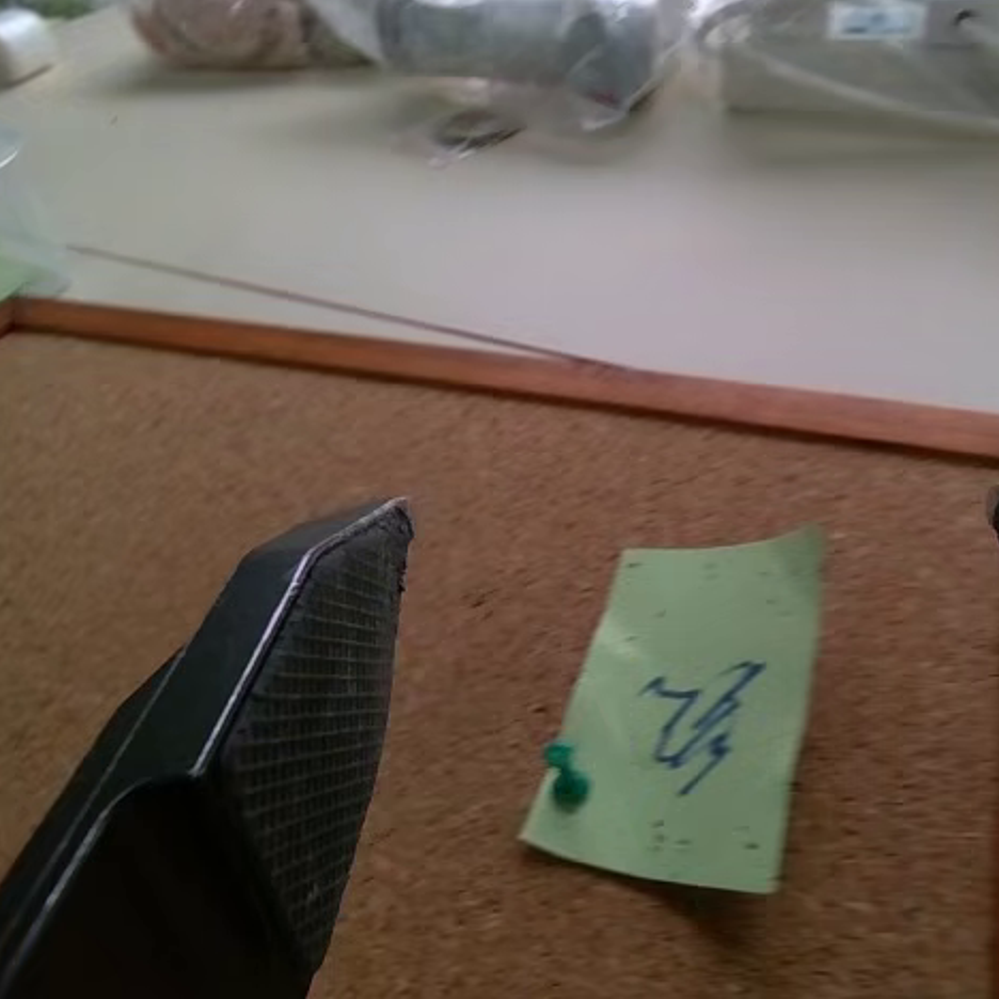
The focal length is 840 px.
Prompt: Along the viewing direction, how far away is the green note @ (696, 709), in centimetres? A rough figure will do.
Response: I'd estimate 17 centimetres.

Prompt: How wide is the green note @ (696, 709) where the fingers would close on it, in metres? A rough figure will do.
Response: Maybe 0.05 metres.

